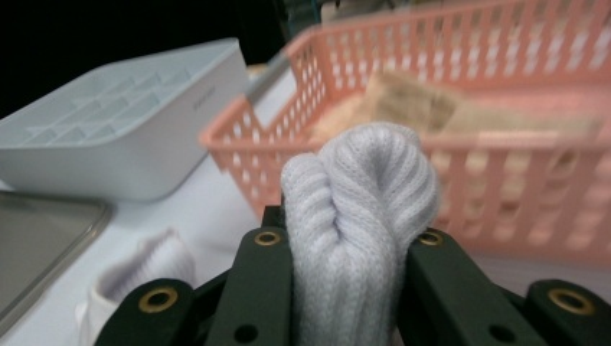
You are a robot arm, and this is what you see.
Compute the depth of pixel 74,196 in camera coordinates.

35.5 cm

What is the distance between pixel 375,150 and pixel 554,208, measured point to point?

11.0 cm

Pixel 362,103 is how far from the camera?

26.7 cm

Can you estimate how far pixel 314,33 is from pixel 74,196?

32.5 cm

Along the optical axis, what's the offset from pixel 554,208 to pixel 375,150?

-5.6 cm

